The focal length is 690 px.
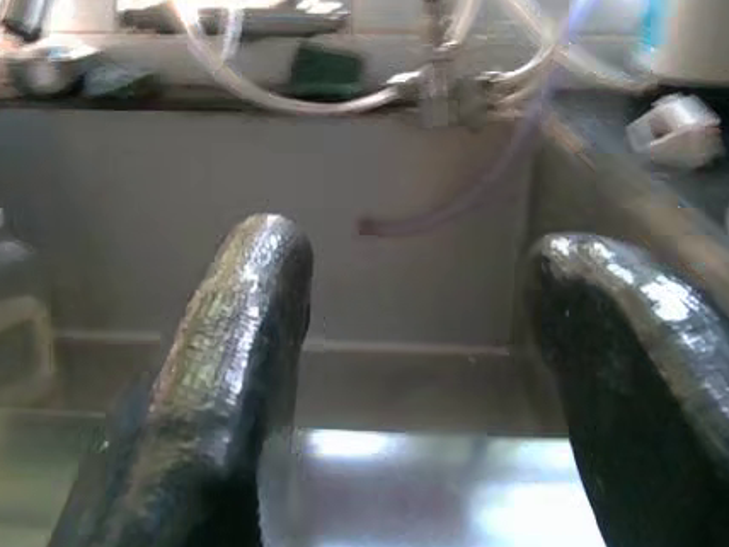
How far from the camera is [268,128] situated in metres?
0.496

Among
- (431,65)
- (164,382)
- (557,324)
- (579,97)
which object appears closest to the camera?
(164,382)

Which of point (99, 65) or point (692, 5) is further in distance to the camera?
point (99, 65)

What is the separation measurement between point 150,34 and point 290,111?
124 millimetres

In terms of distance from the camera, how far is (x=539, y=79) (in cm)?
40.5

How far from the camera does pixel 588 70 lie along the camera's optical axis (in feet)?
1.526

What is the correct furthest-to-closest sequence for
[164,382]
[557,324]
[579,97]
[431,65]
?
[579,97]
[431,65]
[557,324]
[164,382]

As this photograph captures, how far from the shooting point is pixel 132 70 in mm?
496

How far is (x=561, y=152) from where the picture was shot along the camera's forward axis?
42.4 cm

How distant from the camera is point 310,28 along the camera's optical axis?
48.6cm

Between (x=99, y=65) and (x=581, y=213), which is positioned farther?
(x=99, y=65)

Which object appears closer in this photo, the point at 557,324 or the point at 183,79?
the point at 557,324

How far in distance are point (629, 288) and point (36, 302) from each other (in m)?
0.480

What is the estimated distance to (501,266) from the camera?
1.732ft

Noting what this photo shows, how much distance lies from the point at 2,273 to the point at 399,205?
0.927 feet

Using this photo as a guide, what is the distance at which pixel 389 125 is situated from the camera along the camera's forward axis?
0.491 metres

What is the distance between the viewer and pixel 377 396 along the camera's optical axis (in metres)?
0.505

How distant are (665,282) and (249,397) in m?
0.046

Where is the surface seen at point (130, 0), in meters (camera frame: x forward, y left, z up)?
(0.483, 0.173, 0.201)

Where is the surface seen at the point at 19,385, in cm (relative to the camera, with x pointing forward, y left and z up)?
(47.2, 24.2, -7.9)

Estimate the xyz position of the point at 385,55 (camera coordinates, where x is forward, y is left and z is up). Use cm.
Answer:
(51.4, -1.6, 16.7)

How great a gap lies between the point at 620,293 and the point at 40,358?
1.602 ft

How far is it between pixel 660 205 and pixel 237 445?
275 millimetres
